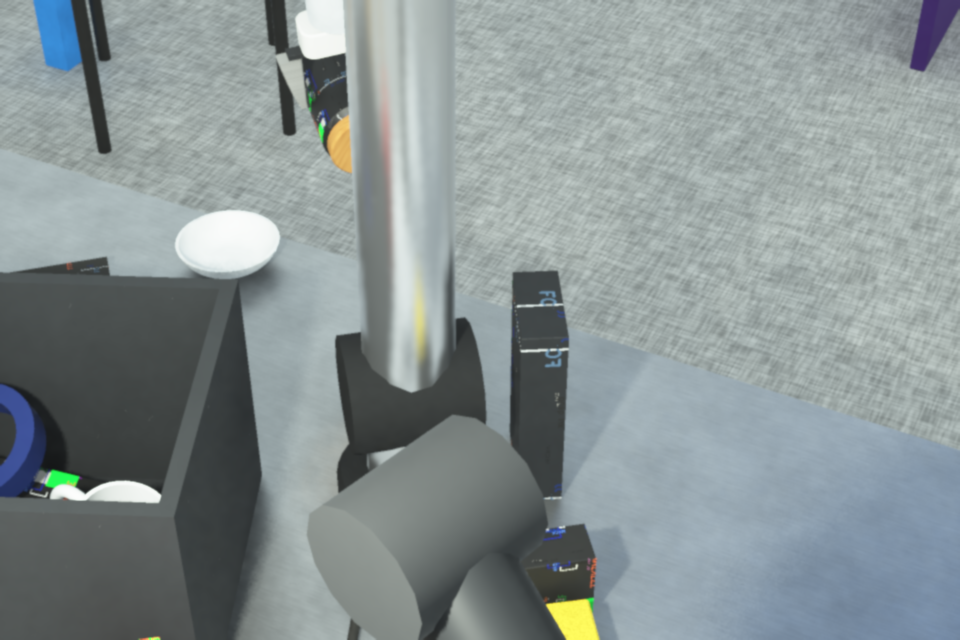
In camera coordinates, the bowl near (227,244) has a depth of 1.65 metres.
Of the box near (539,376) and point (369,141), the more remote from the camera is the box near (539,376).
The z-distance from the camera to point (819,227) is 3.03 metres.
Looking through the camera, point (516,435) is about 1.35 metres away.
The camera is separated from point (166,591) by 1.10 metres.
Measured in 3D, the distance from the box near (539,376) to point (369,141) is 0.28 metres.
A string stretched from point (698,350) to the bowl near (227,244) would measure 1.28 metres.
